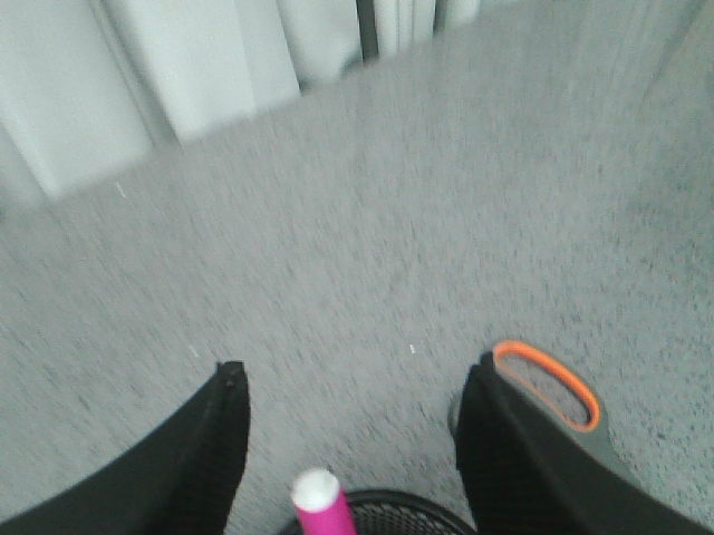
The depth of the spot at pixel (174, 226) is 16.2 inches.
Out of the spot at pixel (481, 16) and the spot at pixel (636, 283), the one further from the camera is the spot at pixel (481, 16).
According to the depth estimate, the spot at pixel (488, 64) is 22.5 inches from the camera.
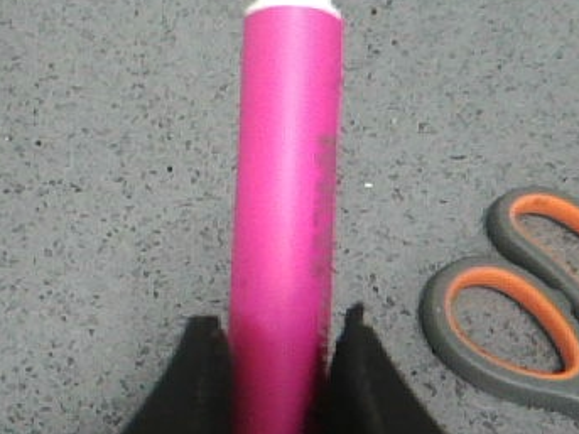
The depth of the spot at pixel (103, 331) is 9.9 inches.
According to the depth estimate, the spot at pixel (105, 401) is 9.5 inches from the camera.
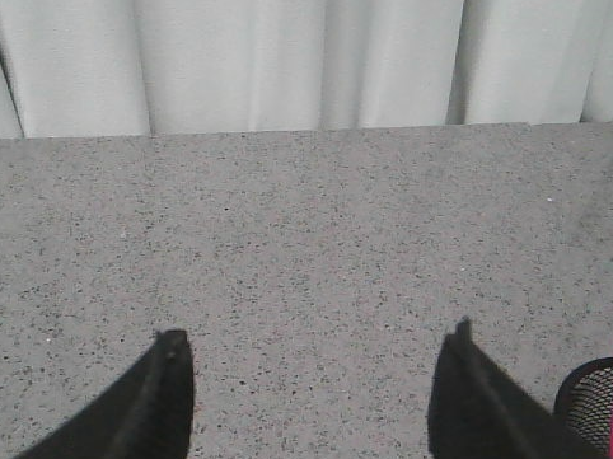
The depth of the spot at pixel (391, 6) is 20.9 inches.
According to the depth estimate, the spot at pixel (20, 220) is 18.4 inches from the camera.
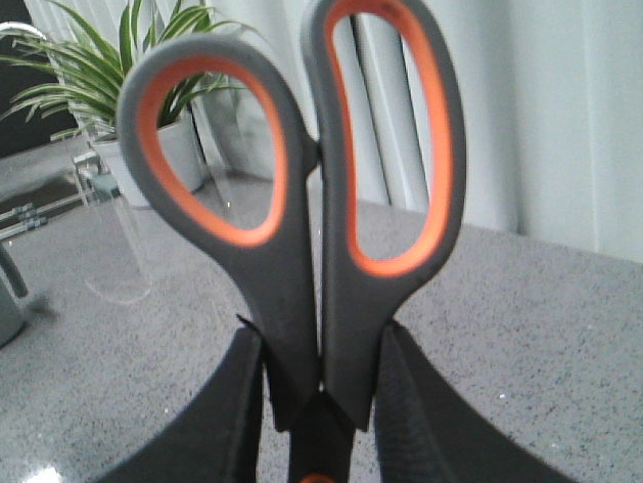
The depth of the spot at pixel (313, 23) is 3.6 inches.
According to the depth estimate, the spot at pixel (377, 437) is 4.2 inches from the camera.
